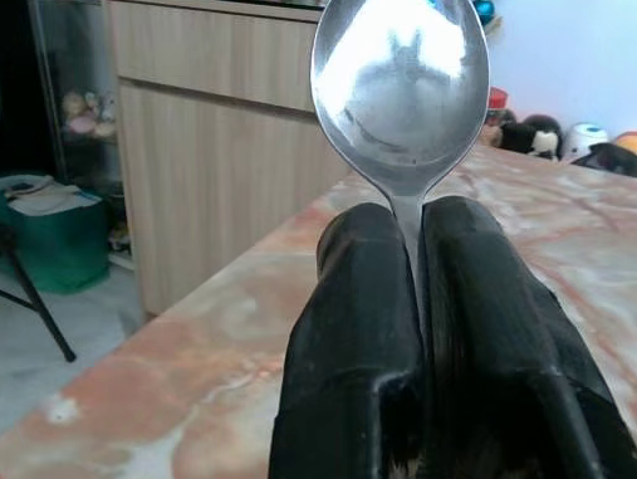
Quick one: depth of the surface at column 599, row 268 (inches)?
18.0
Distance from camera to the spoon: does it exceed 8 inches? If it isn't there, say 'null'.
No.
